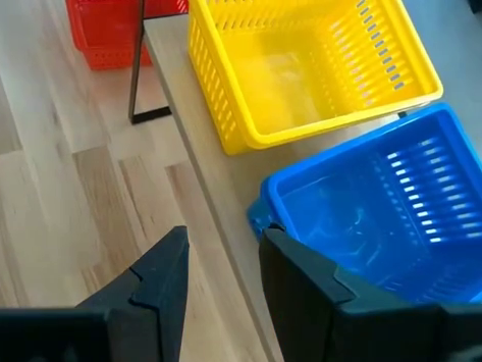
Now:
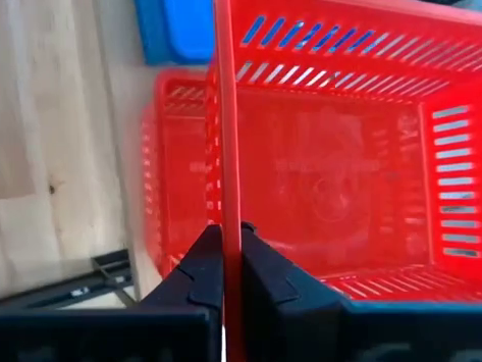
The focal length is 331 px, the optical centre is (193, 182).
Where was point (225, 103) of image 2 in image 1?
moved
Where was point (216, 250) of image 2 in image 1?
on the gripper
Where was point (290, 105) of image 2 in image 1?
hidden
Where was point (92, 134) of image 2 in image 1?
[228, 331]
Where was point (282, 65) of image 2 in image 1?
hidden
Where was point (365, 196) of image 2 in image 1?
out of view
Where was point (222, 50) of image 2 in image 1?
moved
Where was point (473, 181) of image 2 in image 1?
out of view
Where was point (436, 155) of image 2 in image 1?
out of view
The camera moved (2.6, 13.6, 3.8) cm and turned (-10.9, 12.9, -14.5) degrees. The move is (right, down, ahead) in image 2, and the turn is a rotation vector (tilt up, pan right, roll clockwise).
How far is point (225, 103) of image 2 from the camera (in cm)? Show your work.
Match in image 1: it moved, so can't triangulate
Depth: about 9.6 cm
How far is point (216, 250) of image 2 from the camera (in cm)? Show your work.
Match in image 1: it moves with the camera, so can't triangulate
Depth: about 8.4 cm
